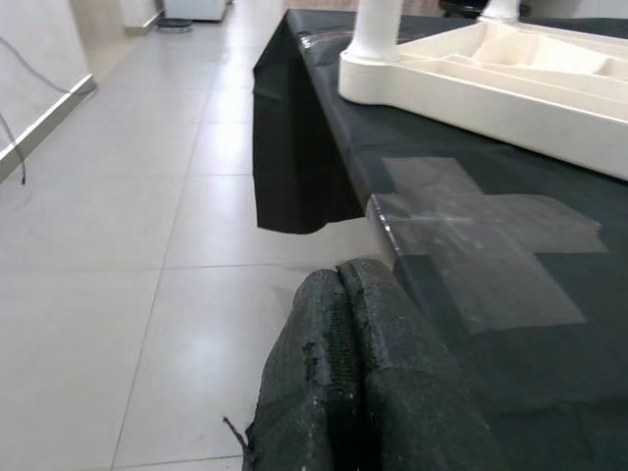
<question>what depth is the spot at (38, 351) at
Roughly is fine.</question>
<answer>Around 89 centimeters.</answer>
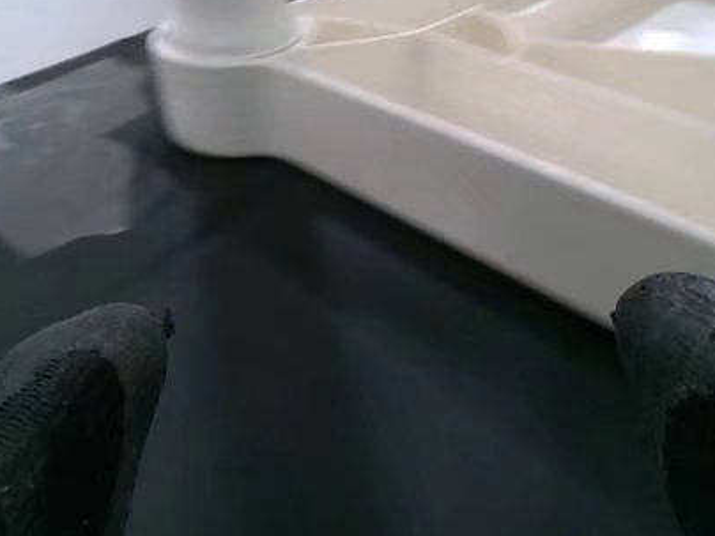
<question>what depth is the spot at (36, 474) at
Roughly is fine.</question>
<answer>Around 7 centimeters.</answer>
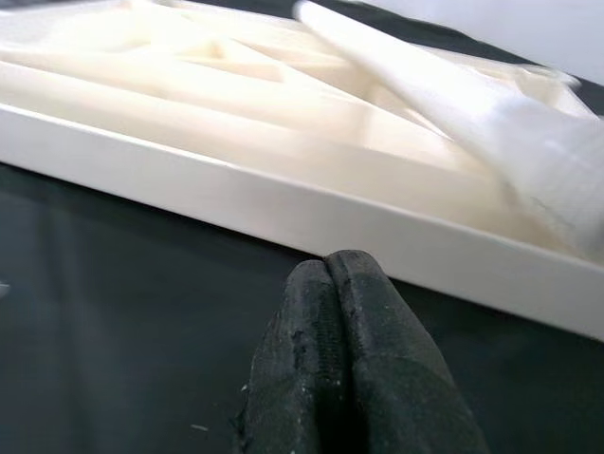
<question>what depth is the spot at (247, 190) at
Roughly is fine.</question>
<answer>Around 13 centimeters.</answer>
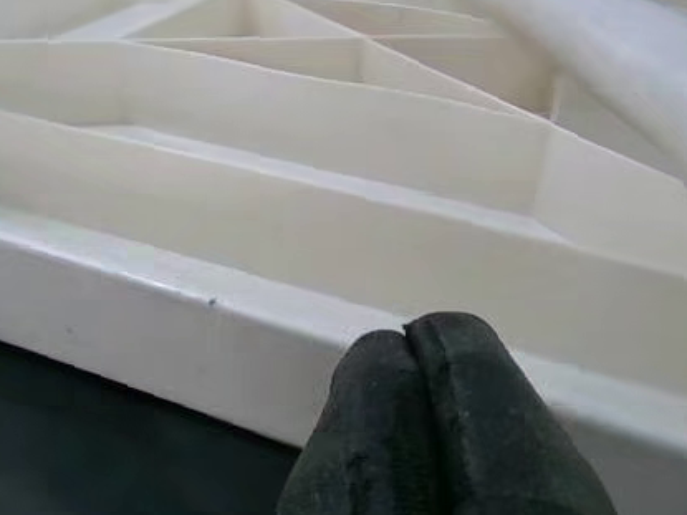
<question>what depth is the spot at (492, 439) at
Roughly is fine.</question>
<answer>Around 6 centimeters.</answer>
